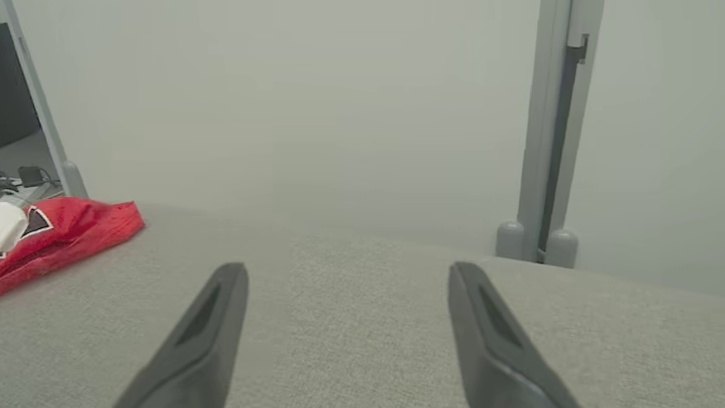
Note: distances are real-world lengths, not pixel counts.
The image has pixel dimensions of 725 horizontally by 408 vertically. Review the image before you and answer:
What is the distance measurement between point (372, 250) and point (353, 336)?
0.135m

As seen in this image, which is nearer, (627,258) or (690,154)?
(690,154)

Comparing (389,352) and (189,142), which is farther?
(189,142)

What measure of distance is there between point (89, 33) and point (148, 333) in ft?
2.560

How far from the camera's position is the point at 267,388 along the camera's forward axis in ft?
0.967

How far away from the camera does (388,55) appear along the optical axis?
0.715 metres

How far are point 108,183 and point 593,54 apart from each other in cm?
97.3

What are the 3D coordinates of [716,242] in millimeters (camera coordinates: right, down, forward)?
(449, 50, 646)

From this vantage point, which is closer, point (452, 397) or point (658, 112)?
point (452, 397)

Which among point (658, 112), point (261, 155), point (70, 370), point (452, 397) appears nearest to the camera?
point (452, 397)

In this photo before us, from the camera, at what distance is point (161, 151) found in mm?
974

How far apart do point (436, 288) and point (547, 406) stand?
0.328 m

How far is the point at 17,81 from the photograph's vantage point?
2.104 metres

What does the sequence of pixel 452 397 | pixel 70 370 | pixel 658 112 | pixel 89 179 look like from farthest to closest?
pixel 89 179, pixel 658 112, pixel 70 370, pixel 452 397

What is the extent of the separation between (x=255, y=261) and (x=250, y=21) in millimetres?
476

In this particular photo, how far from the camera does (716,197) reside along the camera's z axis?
2.045 ft

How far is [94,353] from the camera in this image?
1.089ft

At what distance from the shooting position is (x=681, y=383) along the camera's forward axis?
0.294 metres

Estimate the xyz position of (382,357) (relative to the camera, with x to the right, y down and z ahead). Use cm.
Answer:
(1.2, 9.9, 31.6)

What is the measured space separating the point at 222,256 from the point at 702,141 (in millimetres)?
563

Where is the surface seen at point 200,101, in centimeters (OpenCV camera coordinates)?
(-29.0, -18.1, 88.1)

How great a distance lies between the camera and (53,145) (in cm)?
108.2

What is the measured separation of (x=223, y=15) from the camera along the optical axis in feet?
2.585
